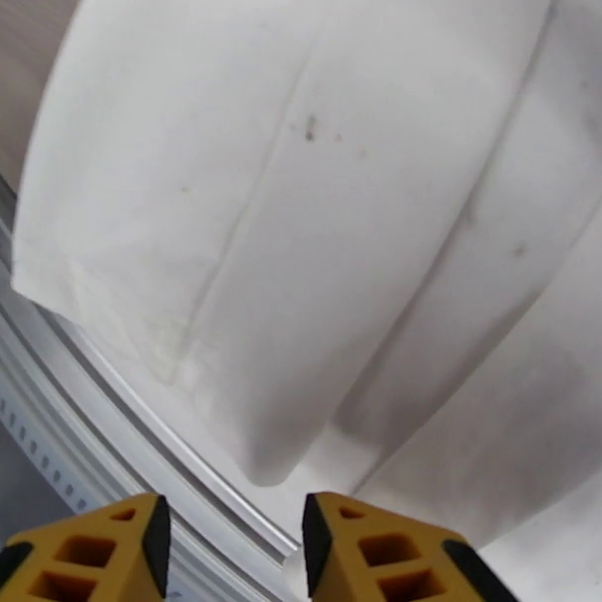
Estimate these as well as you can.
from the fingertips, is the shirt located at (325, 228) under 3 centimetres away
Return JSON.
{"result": false}
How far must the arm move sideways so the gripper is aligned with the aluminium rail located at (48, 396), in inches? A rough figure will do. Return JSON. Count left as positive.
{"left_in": 4}
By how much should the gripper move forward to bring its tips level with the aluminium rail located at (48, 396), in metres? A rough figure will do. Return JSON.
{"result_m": 0.09}
